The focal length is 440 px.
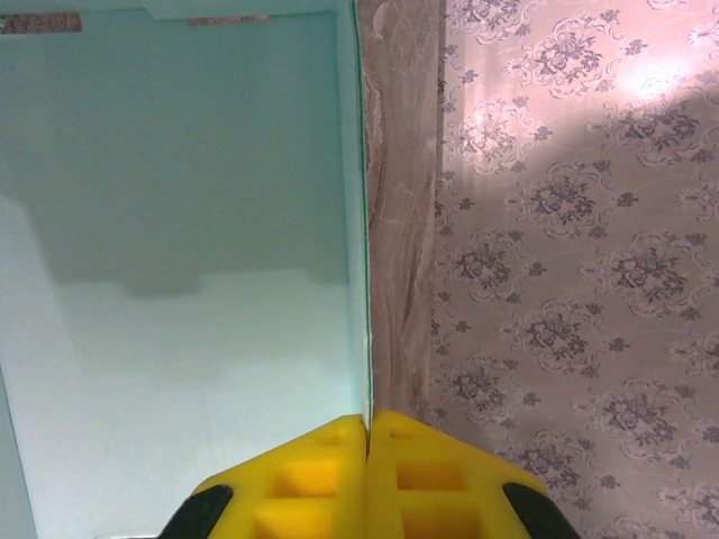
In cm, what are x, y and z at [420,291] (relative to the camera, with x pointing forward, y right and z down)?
(36.4, 4.9, 1.8)

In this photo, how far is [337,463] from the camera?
71 mm

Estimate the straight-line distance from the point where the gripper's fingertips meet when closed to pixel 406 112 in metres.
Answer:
0.279

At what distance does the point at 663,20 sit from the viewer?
32.1 cm

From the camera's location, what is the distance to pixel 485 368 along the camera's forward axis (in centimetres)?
40.7

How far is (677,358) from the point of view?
329mm

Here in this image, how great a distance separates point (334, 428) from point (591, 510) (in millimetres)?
384

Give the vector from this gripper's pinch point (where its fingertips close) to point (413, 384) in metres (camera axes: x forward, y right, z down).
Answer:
(0.270, 0.043, 0.060)

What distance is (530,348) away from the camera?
0.386m

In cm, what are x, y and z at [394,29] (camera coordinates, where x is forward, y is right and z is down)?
(30.5, 2.4, -16.8)

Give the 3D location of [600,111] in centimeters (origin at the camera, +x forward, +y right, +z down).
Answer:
(34.7, 19.1, -12.6)

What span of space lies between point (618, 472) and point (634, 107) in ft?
0.954

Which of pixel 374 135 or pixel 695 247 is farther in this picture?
pixel 695 247

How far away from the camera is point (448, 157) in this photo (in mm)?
413

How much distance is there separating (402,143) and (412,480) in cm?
28.4

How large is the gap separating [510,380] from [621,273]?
0.131 m

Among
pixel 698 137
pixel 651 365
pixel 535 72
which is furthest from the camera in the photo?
pixel 535 72

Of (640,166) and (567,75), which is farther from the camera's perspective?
(567,75)

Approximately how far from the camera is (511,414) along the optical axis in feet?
1.301

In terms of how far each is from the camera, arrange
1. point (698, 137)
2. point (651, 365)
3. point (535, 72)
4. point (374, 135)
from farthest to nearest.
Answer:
point (535, 72)
point (651, 365)
point (698, 137)
point (374, 135)

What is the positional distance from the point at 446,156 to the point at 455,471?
0.377 m

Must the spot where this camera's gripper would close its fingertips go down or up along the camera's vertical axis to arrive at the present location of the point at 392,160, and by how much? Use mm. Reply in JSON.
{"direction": "up", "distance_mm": 114}

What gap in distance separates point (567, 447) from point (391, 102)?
1.043ft

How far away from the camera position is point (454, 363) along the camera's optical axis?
42.2cm

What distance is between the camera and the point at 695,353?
12.71 inches
